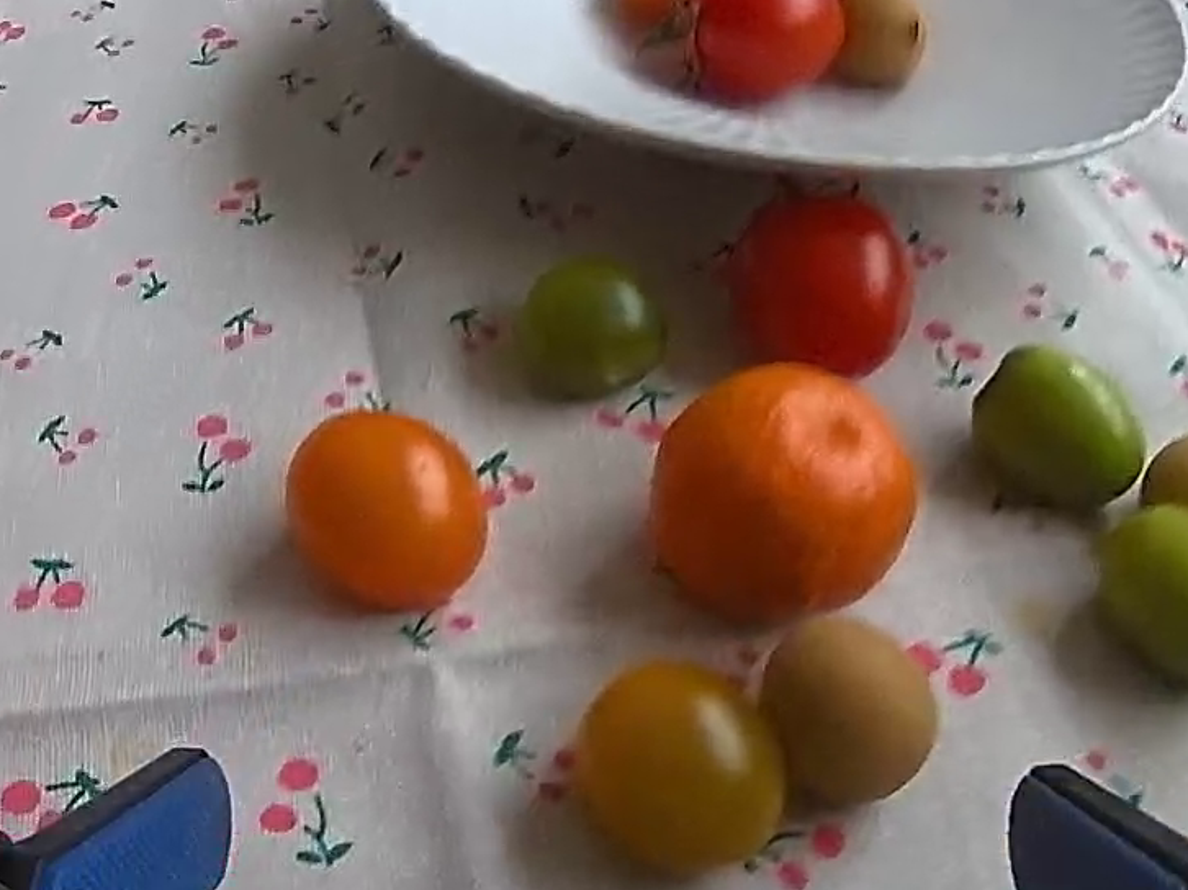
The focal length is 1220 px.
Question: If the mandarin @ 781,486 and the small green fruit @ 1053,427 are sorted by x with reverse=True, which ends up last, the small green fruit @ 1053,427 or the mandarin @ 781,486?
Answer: the mandarin

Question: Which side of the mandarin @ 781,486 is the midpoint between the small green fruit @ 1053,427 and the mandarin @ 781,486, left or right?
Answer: right

